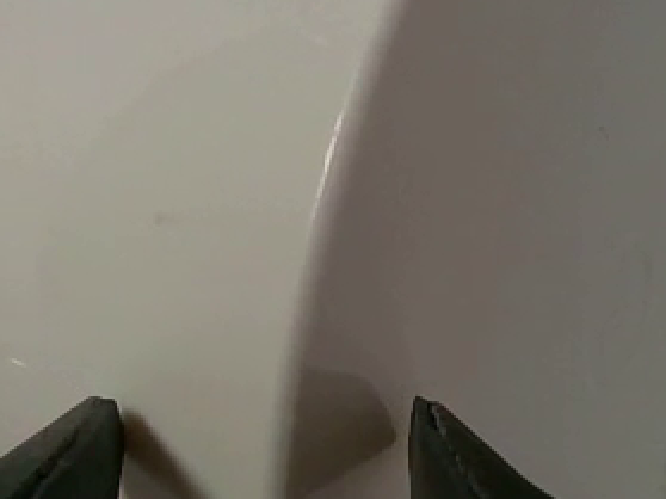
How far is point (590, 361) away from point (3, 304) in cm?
11.9

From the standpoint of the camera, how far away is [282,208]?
0.128 meters

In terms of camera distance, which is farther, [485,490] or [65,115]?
[65,115]

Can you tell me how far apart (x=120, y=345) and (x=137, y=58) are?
46mm

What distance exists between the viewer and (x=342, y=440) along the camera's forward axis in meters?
0.135

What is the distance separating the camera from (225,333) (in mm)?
132

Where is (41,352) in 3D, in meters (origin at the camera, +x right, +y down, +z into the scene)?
(-0.050, 0.018, 0.158)

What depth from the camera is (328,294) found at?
0.415ft

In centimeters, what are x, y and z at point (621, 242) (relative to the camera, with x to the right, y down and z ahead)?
(6.0, -0.1, 19.7)

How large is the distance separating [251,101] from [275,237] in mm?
21

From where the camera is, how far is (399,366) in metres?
0.141

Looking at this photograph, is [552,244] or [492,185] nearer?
[492,185]

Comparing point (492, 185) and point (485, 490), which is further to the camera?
point (492, 185)

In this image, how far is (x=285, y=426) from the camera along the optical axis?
12.7cm

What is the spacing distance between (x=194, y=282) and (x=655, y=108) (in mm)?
110

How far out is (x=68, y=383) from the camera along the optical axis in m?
0.154

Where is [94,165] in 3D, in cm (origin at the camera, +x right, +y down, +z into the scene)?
(-3.9, -1.3, 15.1)

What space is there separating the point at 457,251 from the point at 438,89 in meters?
0.026

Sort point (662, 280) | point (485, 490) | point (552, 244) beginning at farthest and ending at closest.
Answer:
point (662, 280) > point (552, 244) > point (485, 490)

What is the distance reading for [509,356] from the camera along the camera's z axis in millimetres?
168

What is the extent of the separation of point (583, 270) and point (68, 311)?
98 millimetres

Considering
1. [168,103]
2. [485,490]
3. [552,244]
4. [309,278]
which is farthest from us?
[552,244]

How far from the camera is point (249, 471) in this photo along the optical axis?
0.428ft
